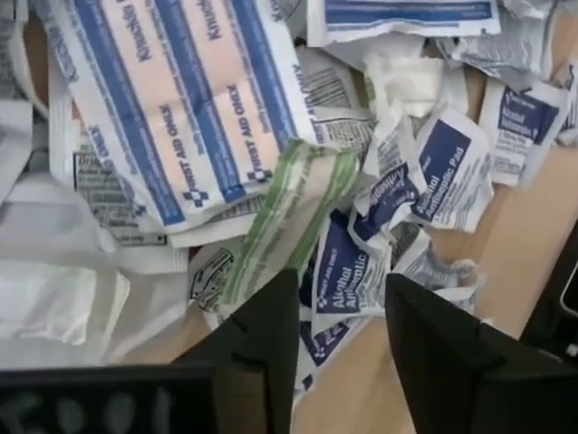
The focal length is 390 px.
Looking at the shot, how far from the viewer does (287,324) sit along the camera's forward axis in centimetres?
7.8

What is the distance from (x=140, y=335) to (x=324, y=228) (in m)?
0.067

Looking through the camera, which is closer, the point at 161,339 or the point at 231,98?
the point at 231,98

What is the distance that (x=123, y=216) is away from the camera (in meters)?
0.109

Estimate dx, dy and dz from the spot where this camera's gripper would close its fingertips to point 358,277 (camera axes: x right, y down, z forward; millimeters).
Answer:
(8, 2, 30)

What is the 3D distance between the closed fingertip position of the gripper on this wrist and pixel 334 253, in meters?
0.024

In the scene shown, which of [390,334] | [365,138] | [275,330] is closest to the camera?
[275,330]

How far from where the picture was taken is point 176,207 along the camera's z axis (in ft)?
0.344

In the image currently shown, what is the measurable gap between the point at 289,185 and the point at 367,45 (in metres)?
0.058

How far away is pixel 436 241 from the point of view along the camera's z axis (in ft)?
0.567

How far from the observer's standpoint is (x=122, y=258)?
113mm

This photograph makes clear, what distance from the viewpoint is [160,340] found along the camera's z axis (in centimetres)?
13.1

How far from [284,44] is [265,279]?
66mm

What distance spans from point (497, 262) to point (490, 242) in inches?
0.55

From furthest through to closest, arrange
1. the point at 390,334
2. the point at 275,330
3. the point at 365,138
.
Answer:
the point at 365,138
the point at 390,334
the point at 275,330

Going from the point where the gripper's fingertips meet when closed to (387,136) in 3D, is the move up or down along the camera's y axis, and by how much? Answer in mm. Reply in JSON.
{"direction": "up", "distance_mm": 47}

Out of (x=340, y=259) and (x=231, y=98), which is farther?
(x=340, y=259)

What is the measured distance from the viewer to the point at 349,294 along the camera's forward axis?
0.137 metres

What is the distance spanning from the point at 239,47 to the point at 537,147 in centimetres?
15.3

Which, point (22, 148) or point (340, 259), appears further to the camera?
point (340, 259)

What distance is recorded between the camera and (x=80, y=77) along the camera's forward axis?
0.325 feet

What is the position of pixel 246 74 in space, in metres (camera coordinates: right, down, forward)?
(-0.011, -0.037, 0.102)

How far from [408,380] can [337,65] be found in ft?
0.318

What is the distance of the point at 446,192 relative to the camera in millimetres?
157

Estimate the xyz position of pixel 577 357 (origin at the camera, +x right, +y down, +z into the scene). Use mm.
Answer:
(159, 78, 204)

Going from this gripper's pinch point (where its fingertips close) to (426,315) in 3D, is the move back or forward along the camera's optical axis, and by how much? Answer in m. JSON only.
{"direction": "back", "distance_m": 0.031}

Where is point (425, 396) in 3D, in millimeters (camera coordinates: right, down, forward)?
(28, 36, 77)
